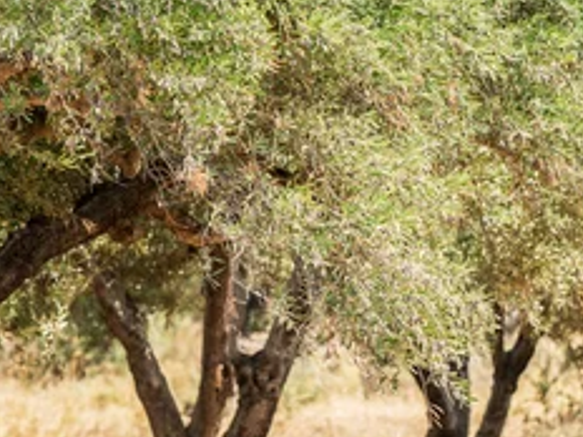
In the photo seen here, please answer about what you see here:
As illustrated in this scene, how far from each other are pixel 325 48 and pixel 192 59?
2.42ft

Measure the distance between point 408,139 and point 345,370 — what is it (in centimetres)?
2265

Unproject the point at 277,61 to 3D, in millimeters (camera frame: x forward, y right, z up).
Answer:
(8576, -68, 766)

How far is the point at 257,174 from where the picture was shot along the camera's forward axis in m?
8.60

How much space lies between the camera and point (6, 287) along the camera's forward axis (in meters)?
10.4

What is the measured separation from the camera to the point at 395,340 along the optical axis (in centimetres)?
887

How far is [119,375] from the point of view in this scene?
29657 millimetres

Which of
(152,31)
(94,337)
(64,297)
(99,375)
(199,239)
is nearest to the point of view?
(152,31)

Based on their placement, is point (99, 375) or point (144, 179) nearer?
point (144, 179)

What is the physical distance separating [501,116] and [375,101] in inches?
48.4

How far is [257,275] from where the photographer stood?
343 inches

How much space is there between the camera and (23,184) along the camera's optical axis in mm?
10417

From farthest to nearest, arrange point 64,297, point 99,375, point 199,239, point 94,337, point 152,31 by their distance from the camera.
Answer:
point 99,375
point 94,337
point 64,297
point 199,239
point 152,31

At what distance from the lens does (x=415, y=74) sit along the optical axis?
8722 millimetres

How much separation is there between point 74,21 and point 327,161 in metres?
1.65

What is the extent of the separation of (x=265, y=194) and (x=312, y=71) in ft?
2.15

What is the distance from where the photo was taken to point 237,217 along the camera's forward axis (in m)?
8.83

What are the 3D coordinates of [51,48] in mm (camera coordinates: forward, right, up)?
(7413, -1019, 721)

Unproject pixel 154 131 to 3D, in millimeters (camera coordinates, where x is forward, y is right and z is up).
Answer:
(8131, -636, 403)

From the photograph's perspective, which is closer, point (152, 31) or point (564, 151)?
point (152, 31)

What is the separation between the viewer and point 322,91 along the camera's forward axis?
875 cm

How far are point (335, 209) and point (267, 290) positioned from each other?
3.14 feet
